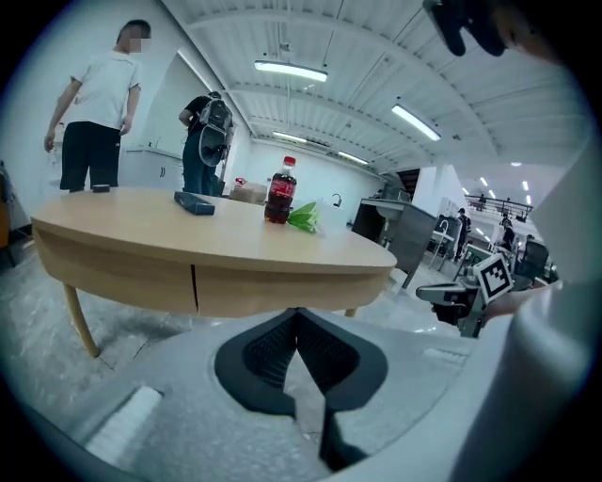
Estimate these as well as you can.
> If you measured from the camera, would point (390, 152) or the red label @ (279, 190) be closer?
That's the red label @ (279, 190).
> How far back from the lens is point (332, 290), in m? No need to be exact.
About 0.23 m from the camera.
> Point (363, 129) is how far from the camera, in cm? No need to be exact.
It's about 314 cm away.
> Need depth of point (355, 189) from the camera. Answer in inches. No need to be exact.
I'd say 215 in.
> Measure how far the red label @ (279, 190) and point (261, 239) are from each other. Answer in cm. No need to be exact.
approx 15 cm
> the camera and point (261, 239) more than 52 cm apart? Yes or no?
No
